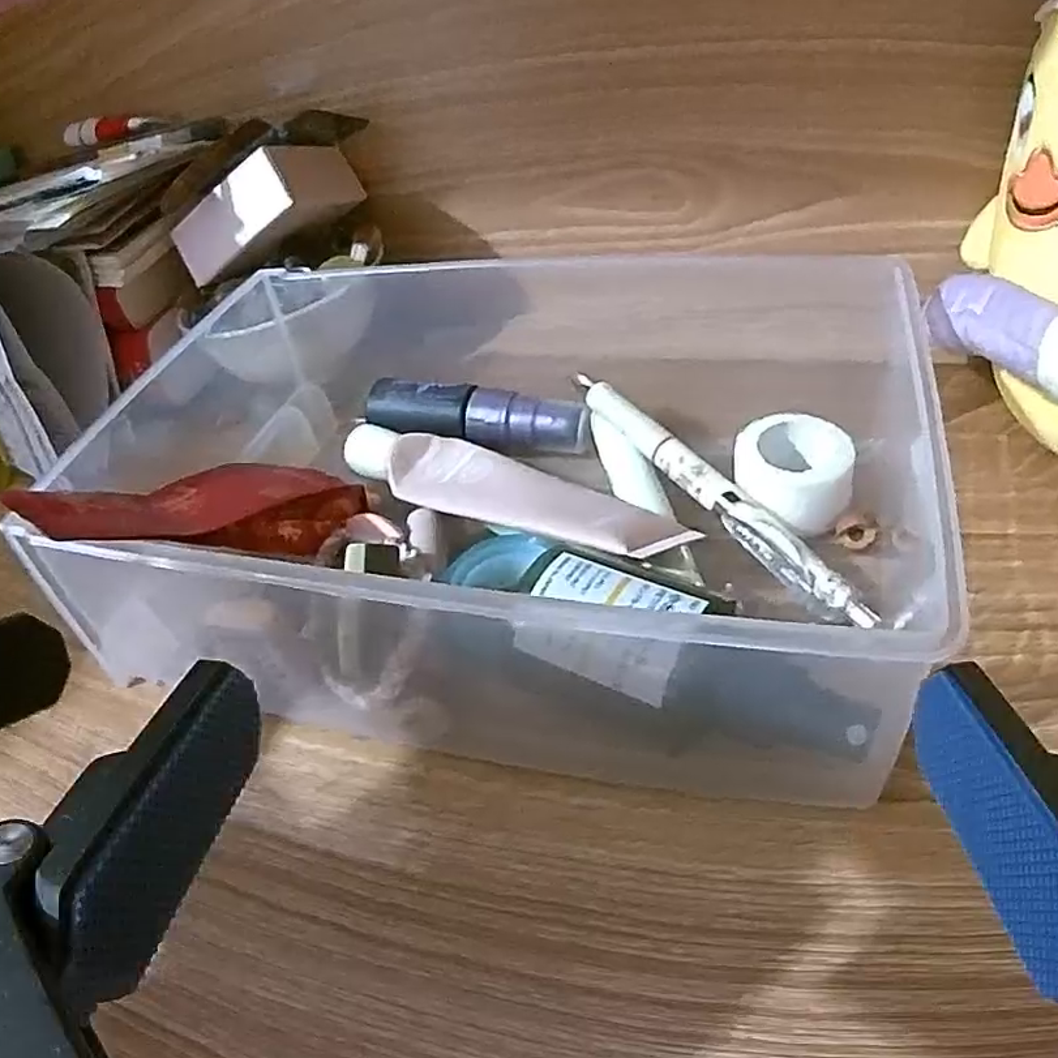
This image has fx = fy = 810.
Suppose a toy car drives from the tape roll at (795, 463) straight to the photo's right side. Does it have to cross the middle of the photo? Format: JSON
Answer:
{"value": "no"}
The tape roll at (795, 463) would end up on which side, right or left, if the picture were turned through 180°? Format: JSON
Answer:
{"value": "left"}
